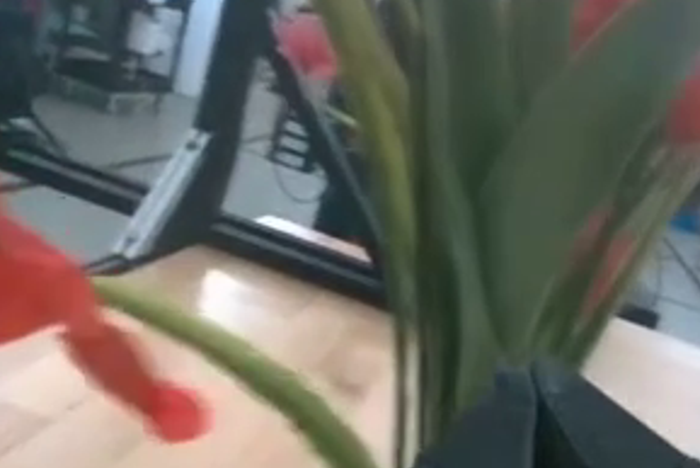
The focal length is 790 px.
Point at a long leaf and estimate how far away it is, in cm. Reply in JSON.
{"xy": [594, 112], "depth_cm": 11.2}
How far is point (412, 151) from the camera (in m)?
0.125
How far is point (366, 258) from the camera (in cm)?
83.1
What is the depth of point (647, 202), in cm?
12.0
